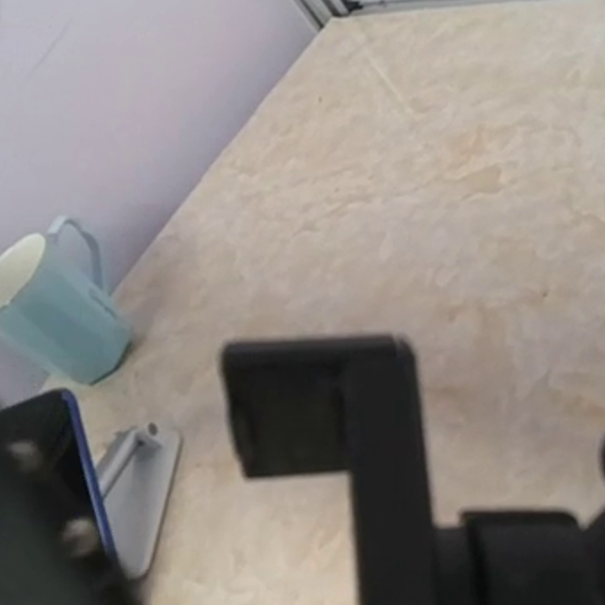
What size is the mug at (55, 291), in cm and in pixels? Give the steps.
True span: about 12.5 cm
Edges: (2, 254), (129, 343)
Span in the image = sqrt((129 - 2)^2 + (343 - 254)^2) = 155 px
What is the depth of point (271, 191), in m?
0.748
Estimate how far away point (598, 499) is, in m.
0.406
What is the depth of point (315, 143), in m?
0.756
